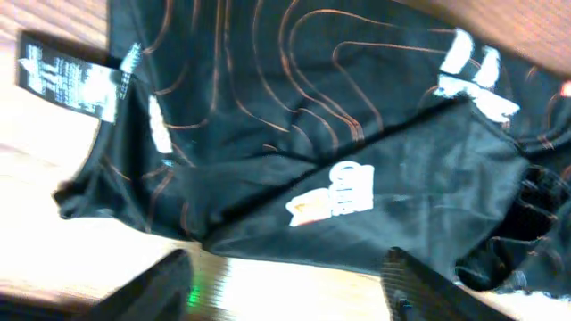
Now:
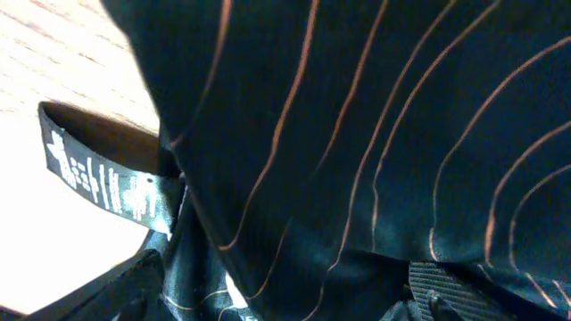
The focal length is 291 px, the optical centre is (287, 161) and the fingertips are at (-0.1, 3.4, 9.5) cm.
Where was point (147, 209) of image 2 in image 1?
[98, 99]
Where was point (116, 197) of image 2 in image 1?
[75, 91]
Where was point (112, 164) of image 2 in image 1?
[75, 60]
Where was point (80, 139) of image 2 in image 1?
[51, 46]
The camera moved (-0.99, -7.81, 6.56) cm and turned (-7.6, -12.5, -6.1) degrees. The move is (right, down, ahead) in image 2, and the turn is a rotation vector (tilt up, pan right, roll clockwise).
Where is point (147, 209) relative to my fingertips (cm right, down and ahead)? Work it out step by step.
Same point in image 1: (98, 99)
Lens distortion: small
Without the rotation = (98, 99) rotated by (7.6, 12.5, 6.1) degrees = (182, 51)
Shift in y = 51 - 209 = -158 px
Pixels from centre = 51 - 161 = -110 px
Depth = (focal length * move down - pixels from centre * move ahead) / shift = (291 * (-7.81) - (-110) * 6.56) / (-158) = (-2272.71 - (-721.6)) / (-158) = -1551.11 / (-158) = 9.8 cm
Right of the camera = (x - centre x) * depth / focal length = (147 - 287) * 9.8 / 291 = -4.7 cm
Down from the camera = (y - centre y) * depth / focal length = (209 - 161) * 9.8 / 291 = 1.6 cm
From the fingertips = (right, down, depth) - fingertips = (-4.7, 1.6, 9.8) - (-0.1, 3.4, 9.5) = (-4.6, -1.8, 0.3) cm
If I closed now, would that point be between the fingertips? maybe
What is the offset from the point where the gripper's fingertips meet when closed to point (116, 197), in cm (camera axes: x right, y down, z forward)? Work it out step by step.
Same point in image 1: (75, 91)
Lens distortion: small
Without the rotation = (75, 91) rotated by (7.6, 12.5, 6.1) degrees = (163, 42)
Shift in y = 42 - 197 = -155 px
Pixels from centre = 42 - 161 = -119 px
Depth = (focal length * move down - pixels from centre * move ahead) / shift = (291 * (-7.81) - (-119) * 6.56) / (-155) = (-2272.71 - (-780.64)) / (-155) = -1492.07 / (-155) = 9.6 cm
Right of the camera = (x - centre x) * depth / focal length = (116 - 287) * 9.6 / 291 = -5.6 cm
Down from the camera = (y - centre y) * depth / focal length = (197 - 161) * 9.6 / 291 = 1.2 cm
From the fingertips = (right, down, depth) - fingertips = (-5.6, 1.2, 9.6) - (-0.1, 3.4, 9.5) = (-5.5, -2.2, 0.1) cm
If I closed now, would that point be between the fingertips? no
